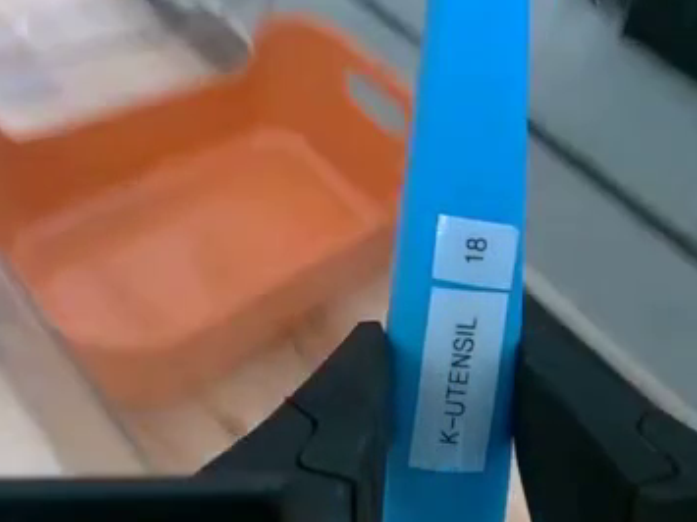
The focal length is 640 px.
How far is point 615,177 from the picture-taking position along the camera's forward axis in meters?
1.939

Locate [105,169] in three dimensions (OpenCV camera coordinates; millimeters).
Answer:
(-122, -46, 330)

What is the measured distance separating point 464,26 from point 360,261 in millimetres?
212

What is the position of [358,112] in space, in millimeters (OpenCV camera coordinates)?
(6, -83, 354)

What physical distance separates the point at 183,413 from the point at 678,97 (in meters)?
2.552

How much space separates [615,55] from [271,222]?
97.97 inches

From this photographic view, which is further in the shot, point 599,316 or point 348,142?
point 599,316

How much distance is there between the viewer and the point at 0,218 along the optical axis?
11.65 inches

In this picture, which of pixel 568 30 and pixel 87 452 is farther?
pixel 568 30

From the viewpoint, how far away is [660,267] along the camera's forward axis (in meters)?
1.728

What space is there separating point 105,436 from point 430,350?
0.215 meters

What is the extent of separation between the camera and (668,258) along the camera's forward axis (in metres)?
1.757

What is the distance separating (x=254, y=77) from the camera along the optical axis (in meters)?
0.364

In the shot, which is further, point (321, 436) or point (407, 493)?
point (407, 493)

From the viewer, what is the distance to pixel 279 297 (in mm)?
252

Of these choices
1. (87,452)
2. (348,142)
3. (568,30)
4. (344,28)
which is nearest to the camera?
(87,452)

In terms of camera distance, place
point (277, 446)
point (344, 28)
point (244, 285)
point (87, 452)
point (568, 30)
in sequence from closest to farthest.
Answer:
point (277, 446) < point (87, 452) < point (244, 285) < point (344, 28) < point (568, 30)

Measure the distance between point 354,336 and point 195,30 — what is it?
1.319 ft

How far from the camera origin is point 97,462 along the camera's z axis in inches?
10.38

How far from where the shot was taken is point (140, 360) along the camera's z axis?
0.712 ft

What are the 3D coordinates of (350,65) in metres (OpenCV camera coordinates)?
(0.001, -0.107, 0.348)

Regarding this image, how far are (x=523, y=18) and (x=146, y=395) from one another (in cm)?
21.2

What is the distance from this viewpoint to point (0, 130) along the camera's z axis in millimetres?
283
